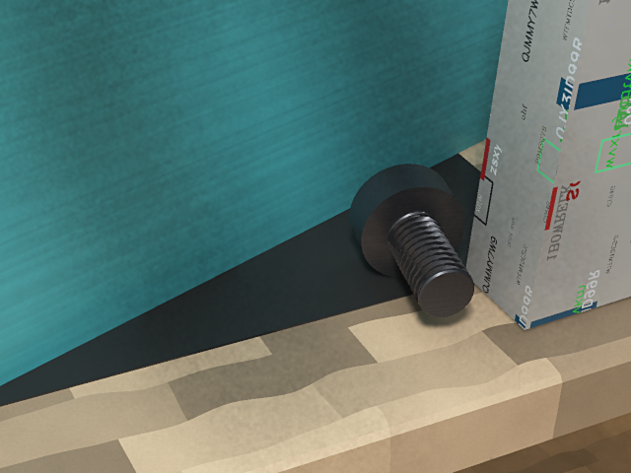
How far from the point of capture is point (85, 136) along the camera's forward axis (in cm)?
34.9

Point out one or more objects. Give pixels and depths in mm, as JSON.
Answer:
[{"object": "bolt", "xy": [414, 235], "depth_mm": 404}]

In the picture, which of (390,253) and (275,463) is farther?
(390,253)

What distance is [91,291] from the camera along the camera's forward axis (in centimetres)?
37.9

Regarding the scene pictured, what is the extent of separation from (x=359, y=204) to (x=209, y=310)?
0.212ft

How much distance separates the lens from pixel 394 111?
460 millimetres

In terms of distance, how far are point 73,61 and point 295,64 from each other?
0.09 metres

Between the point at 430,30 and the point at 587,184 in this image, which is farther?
the point at 430,30

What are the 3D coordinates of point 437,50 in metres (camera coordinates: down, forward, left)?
(-0.072, 0.463, -0.047)

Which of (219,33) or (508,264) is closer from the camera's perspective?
(219,33)

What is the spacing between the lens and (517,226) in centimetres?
39.6

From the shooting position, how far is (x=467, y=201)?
476 mm

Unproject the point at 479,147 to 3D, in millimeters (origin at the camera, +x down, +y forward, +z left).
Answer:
(-39, 515, -71)

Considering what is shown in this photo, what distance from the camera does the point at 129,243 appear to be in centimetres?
38.2

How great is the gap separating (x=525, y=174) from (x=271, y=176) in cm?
9.0

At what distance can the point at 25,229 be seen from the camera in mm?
347

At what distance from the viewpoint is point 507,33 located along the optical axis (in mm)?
378

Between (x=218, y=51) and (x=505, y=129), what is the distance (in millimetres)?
97
